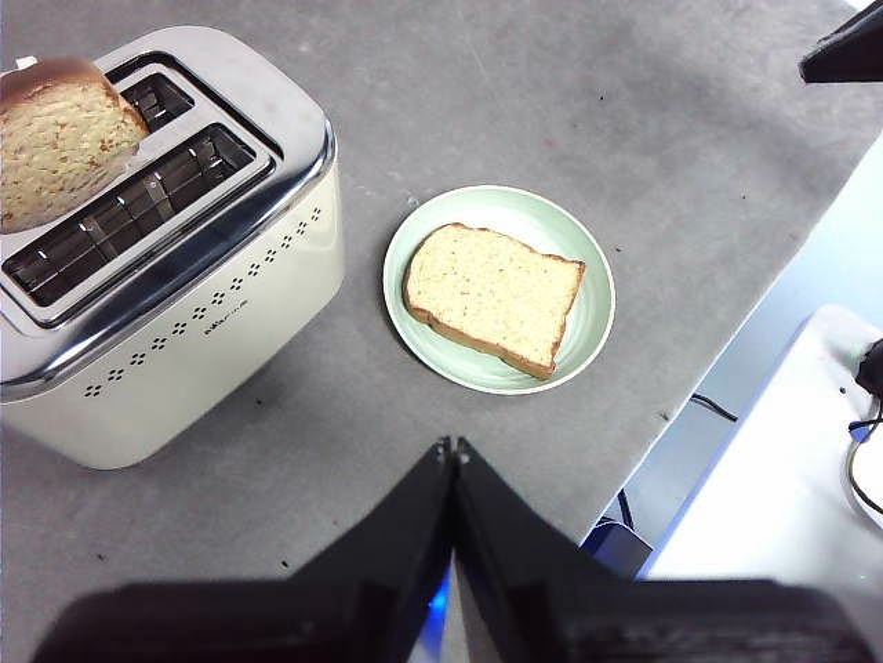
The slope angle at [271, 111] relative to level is 2°.
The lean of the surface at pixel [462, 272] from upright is 89°.
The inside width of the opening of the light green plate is 19 cm.
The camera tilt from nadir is 25°.
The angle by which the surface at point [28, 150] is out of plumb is 5°.
